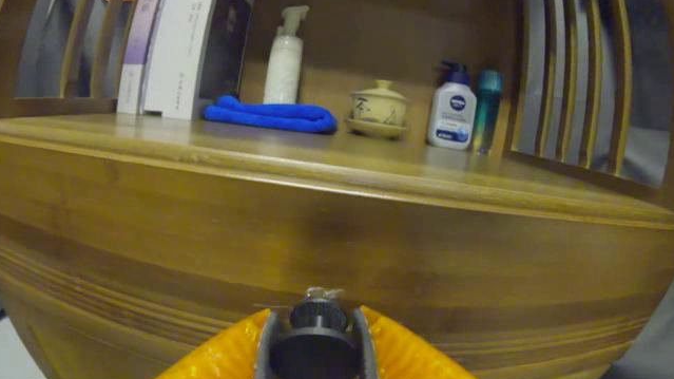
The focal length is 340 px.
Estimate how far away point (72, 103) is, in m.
0.264
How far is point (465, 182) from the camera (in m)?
0.153
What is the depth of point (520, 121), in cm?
43.8
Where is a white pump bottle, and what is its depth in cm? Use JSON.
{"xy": [287, 48], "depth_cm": 42.3}
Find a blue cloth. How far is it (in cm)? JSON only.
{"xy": [306, 118], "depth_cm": 35.0}
